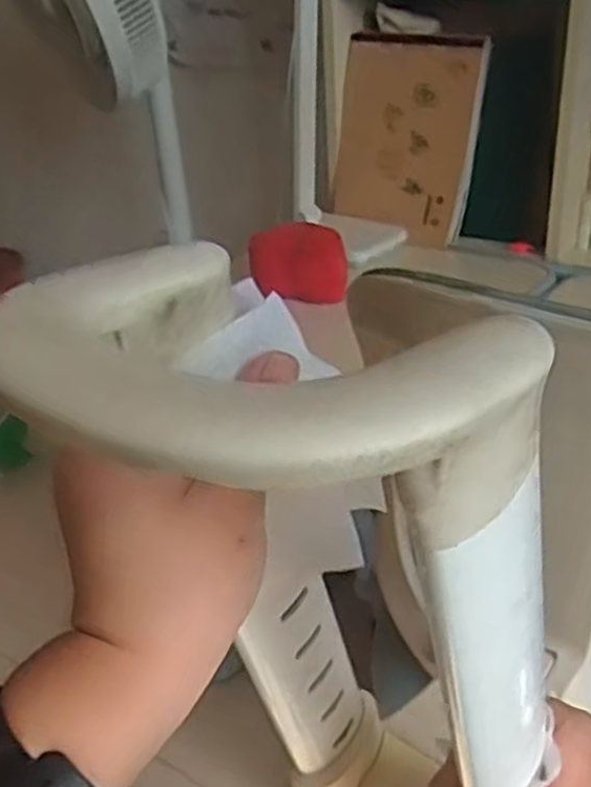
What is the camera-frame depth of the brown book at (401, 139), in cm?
107.5
